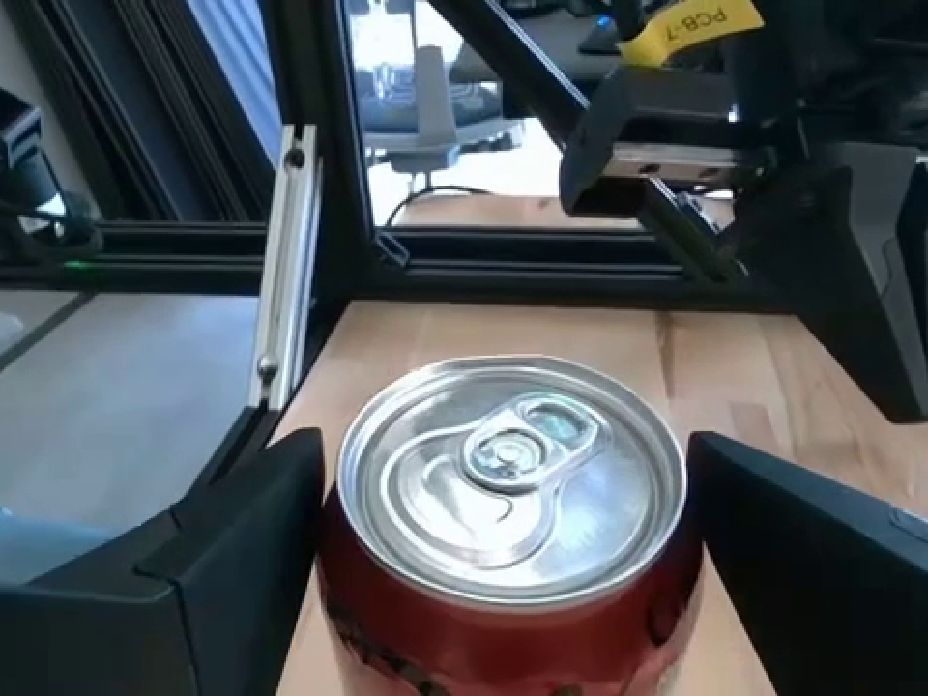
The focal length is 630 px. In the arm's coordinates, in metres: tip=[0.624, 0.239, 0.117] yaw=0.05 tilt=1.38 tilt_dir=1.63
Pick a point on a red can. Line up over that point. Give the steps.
Red can: pixel (509, 553)
Where the gripper would land: (524, 458)
Error right in the picture ≈ -0.003 m
Error up in the picture ≈ -0.027 m
Picture right, in the arm's axes = (cos(yaw), sin(yaw)) = (cos(0.05), sin(0.05)) = (0.999, 0.050)
Picture up, in the arm's axes = (-sin(yaw), cos(yaw)) = (-0.050, 0.999)
Move = error right × picture right + error up × picture up = -0.003 × (0.999, 0.050) + (-0.027) × (-0.050, 0.999) = (-0.002, -0.027) m
Target = tip + move = (0.624, 0.239) + (-0.002, -0.027) = (0.622, 0.212) m
Distance to move = √((-0.002)² + (-0.027)²) = 0.027 m
Lined up before the move (within 0.02 m)? 0.027 ≥ 0.02, so no
